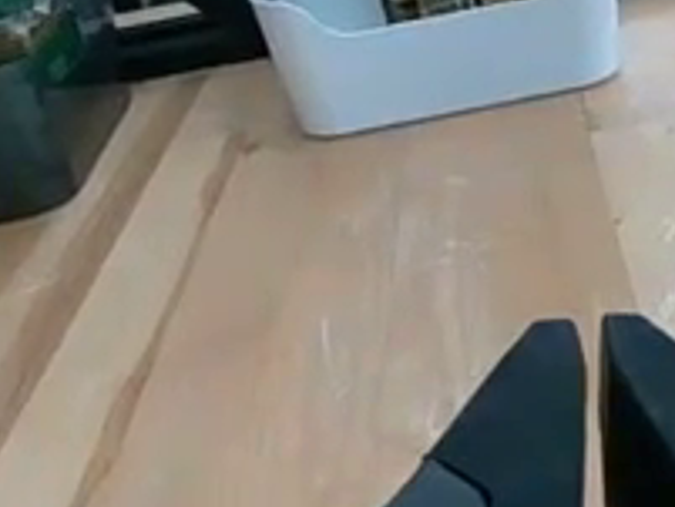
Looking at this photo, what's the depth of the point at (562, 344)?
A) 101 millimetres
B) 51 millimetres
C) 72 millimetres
A) 101 millimetres
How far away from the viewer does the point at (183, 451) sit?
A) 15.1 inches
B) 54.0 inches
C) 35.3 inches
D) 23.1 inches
A) 15.1 inches
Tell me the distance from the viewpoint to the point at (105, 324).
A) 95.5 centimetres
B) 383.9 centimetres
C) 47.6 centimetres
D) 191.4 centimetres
C) 47.6 centimetres
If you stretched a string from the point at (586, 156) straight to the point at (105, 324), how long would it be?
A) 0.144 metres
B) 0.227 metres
B) 0.227 metres
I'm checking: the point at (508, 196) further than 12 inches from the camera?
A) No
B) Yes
B) Yes
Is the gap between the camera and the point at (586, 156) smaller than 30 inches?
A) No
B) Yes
B) Yes
